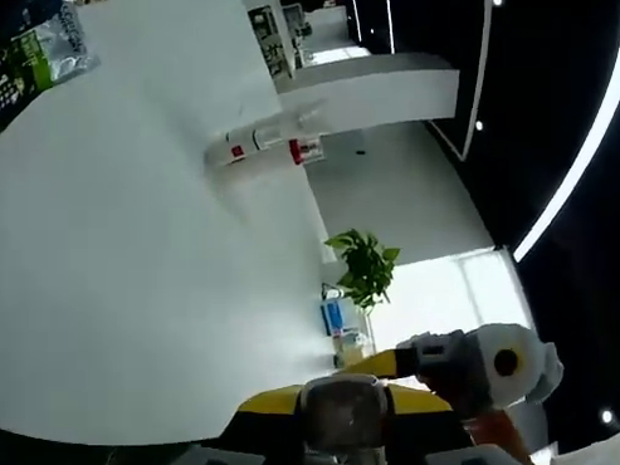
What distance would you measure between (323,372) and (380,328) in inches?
73.67

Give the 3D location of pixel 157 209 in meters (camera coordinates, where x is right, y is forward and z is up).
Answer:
(-0.156, 0.239, 0.028)

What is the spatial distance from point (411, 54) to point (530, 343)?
3493 millimetres

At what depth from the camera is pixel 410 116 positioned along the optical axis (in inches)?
112.12

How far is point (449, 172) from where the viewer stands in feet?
10.54

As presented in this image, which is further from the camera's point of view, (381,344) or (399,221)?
(399,221)

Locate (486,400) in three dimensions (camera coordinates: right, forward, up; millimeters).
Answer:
(142, 149, -135)

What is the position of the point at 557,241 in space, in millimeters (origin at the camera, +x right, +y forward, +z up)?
(2442, 1786, 1)

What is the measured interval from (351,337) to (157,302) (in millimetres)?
1098

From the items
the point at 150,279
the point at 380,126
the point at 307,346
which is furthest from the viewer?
the point at 380,126

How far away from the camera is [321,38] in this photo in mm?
4635

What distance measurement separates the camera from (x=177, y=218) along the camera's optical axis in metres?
0.27

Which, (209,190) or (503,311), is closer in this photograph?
(209,190)

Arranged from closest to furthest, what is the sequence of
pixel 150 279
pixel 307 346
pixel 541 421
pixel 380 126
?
pixel 150 279 < pixel 307 346 < pixel 541 421 < pixel 380 126

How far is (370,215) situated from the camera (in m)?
3.07

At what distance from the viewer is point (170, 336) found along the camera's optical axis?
0.686 feet

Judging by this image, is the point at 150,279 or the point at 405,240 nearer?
the point at 150,279

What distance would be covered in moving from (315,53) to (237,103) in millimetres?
5614

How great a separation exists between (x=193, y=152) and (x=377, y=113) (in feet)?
9.73

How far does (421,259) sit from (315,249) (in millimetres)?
1939

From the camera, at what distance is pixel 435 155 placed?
11.131 ft

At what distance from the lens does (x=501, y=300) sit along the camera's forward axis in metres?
2.29

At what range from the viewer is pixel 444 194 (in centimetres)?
305.9
